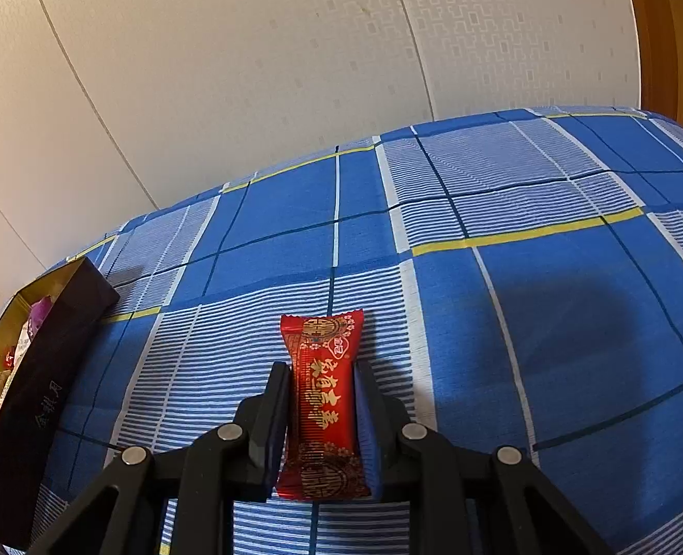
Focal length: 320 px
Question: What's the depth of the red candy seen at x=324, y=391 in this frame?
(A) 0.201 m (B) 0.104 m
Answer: (B)

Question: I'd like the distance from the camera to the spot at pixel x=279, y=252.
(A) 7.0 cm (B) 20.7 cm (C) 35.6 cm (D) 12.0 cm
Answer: (B)

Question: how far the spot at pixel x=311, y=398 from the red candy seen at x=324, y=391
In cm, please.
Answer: 0.5 cm

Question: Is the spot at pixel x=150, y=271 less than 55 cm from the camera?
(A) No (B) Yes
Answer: (B)

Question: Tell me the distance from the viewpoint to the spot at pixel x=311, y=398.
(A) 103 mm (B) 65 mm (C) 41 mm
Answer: (A)

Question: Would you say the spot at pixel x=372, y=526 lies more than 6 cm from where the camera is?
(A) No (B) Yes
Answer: (B)

